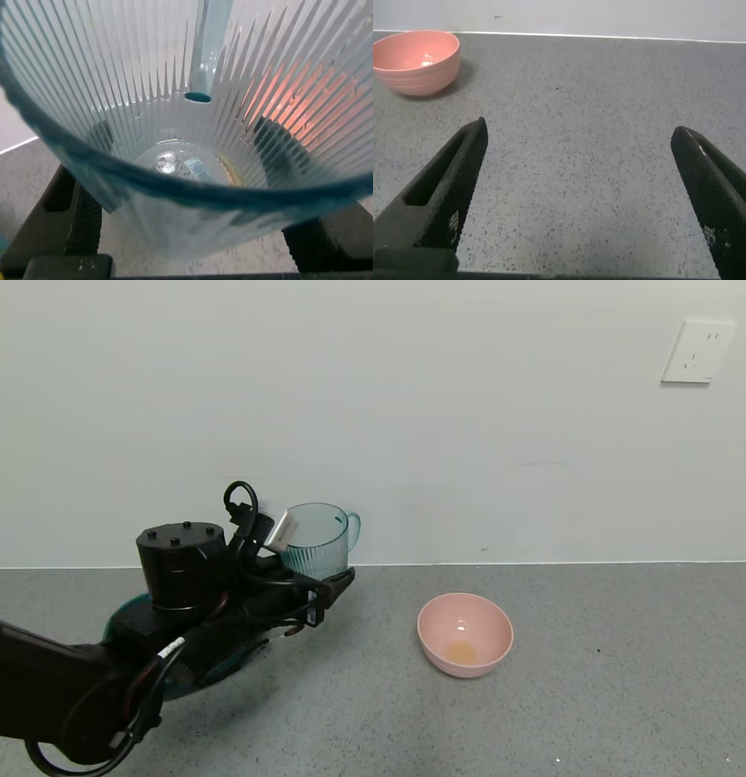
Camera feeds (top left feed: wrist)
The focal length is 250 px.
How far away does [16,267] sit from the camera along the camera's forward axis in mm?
59

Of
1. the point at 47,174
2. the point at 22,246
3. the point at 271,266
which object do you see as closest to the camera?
the point at 22,246

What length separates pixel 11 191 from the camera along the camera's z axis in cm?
32.5

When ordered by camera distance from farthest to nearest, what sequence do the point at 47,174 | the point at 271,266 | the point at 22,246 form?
the point at 47,174
the point at 271,266
the point at 22,246

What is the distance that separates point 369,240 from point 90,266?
0.074 metres

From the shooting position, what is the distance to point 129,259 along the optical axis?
27.7cm

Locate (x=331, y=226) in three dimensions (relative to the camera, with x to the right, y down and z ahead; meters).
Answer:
(0.041, 0.025, 0.076)

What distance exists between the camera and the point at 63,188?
0.080m

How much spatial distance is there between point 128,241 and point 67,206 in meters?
0.235

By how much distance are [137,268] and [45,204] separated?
0.233 m

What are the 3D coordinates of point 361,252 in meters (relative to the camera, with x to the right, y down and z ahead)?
(0.045, 0.029, 0.069)

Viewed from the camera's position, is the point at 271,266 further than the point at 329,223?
Yes

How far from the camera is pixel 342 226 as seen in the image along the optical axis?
2.98 inches

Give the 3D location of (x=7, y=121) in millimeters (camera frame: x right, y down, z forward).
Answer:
(-253, -26, 330)

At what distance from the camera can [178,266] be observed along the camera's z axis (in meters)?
0.273

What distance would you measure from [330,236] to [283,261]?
236 mm

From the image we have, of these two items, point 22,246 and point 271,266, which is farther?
point 271,266

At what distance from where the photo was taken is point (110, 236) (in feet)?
0.955

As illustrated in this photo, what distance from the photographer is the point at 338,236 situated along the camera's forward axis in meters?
0.073

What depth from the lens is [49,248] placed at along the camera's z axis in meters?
0.063

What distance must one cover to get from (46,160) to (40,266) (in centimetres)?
34.0

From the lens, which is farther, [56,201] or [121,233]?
[121,233]

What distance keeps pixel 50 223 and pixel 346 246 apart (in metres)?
0.082
